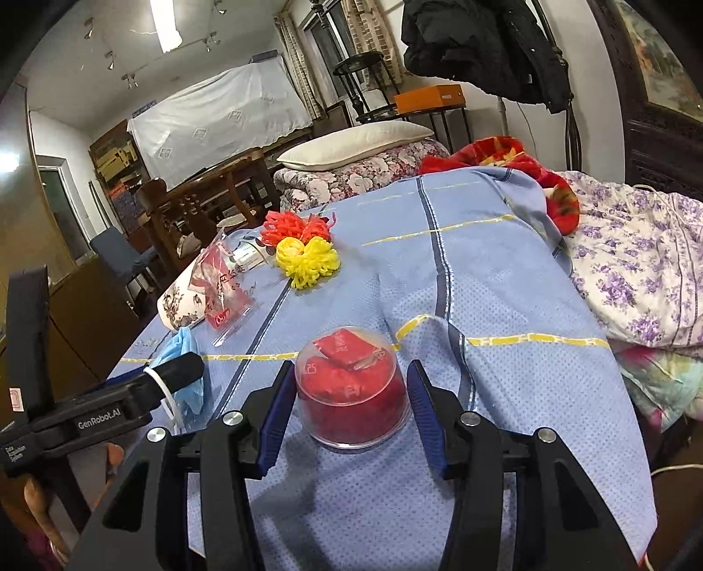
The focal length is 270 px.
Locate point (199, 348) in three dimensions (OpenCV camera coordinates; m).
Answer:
(-0.142, 0.045, 0.219)

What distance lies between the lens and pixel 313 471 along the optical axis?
10.2 cm

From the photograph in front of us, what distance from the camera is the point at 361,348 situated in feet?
0.392

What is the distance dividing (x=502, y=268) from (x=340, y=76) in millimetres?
2012

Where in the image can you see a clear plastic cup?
(349, 389)

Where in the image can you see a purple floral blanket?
[637, 262]

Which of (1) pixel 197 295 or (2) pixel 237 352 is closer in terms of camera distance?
(2) pixel 237 352

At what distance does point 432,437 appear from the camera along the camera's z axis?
0.077 metres

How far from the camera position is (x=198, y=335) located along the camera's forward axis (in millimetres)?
239

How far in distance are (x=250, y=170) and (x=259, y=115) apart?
1.711 meters

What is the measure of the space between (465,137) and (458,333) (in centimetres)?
164.7

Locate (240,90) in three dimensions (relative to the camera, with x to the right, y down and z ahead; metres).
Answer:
(-1.309, -2.431, 2.236)

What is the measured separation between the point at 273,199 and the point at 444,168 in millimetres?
1194

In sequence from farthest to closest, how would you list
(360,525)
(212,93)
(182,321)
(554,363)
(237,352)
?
1. (212,93)
2. (182,321)
3. (237,352)
4. (554,363)
5. (360,525)

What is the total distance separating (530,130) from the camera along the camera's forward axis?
89.3 cm

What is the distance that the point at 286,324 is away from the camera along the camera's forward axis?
20.3 cm

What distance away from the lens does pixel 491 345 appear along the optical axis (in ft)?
0.394

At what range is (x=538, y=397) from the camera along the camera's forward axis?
0.093 metres

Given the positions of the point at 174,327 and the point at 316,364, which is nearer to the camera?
the point at 316,364
